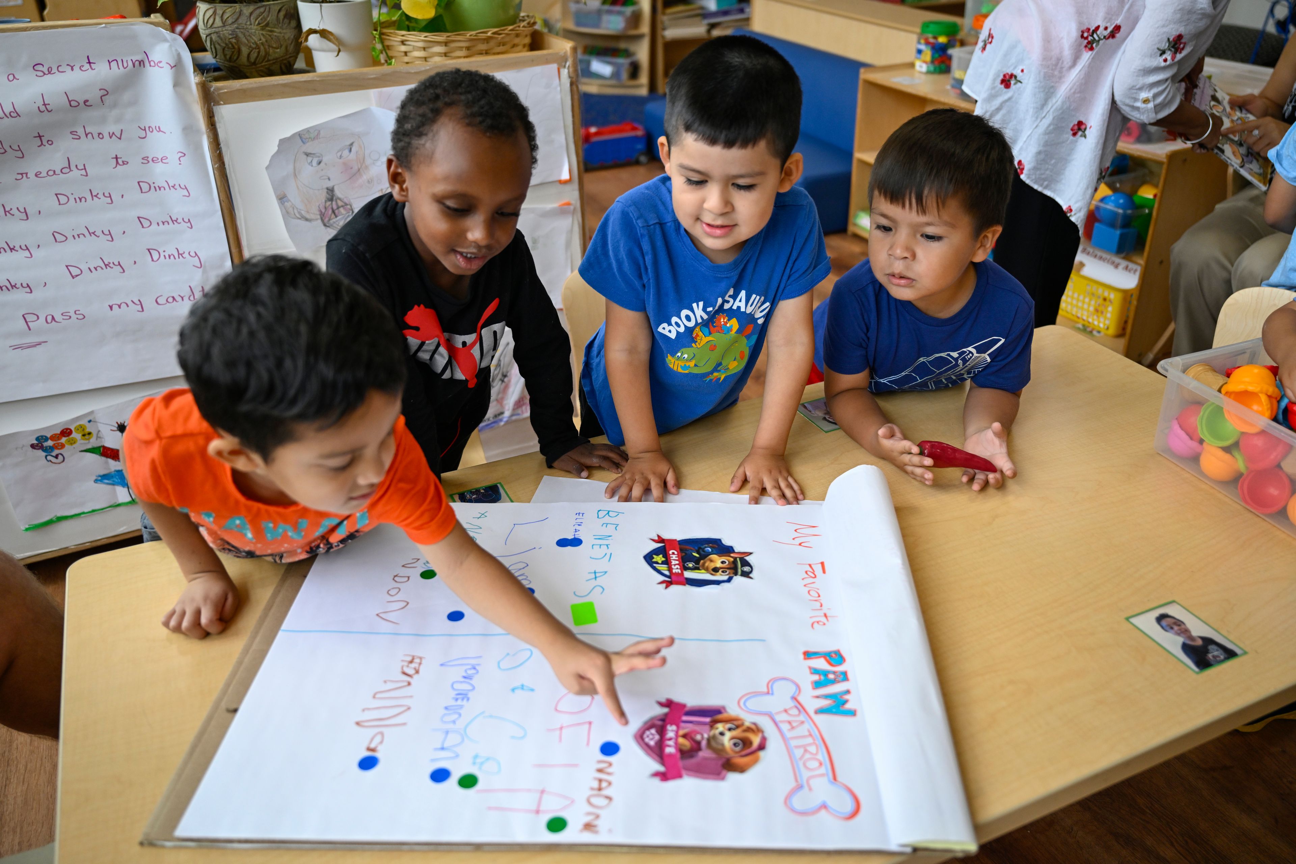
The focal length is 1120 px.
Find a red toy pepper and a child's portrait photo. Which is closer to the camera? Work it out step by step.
Red toy pepper: pixel (954, 457), depth ≈ 119.4 cm
Child's portrait photo: pixel (1186, 636), depth ≈ 100.3 cm
Comparison: 100.3 < 119.4
Closer to the camera: child's portrait photo
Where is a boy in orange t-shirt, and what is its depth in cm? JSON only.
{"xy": [313, 457], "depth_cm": 88.0}
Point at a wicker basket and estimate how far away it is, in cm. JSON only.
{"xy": [454, 43], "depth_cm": 192.2}
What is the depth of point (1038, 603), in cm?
104.0
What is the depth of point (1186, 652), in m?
0.988
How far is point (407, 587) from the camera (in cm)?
104.0
